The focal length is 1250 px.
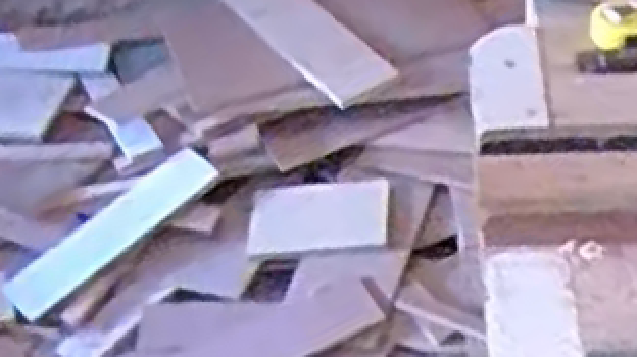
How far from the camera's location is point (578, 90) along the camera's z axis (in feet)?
4.068

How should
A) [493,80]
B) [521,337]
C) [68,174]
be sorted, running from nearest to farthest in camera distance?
[521,337], [493,80], [68,174]

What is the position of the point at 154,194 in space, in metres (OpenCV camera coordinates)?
(-0.298, 0.030, 2.310)

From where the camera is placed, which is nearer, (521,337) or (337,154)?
(521,337)

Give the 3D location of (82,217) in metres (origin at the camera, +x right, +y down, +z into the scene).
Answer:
(-0.418, 0.070, 2.266)

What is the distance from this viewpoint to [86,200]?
2275 mm

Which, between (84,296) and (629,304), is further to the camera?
(84,296)

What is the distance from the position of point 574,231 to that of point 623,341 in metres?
0.121

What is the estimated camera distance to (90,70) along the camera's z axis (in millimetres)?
2596

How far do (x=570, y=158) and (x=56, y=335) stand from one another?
1238 millimetres

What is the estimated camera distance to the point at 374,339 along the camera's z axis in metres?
2.081

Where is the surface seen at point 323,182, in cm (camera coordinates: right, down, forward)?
(1.0, 0.8, 234.6)

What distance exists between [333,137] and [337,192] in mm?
117

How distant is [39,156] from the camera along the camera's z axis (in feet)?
7.830

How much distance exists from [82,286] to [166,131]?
0.330m

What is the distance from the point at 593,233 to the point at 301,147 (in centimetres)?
135.9

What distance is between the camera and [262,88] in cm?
239.0

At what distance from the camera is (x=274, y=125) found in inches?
93.61

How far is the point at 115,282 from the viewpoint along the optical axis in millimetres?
2189

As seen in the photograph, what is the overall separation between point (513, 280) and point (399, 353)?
1.051 metres

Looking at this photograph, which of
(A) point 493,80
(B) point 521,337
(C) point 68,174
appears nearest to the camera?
(B) point 521,337

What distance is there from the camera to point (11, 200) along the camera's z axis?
7.616ft

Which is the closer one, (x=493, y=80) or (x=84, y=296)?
(x=493, y=80)
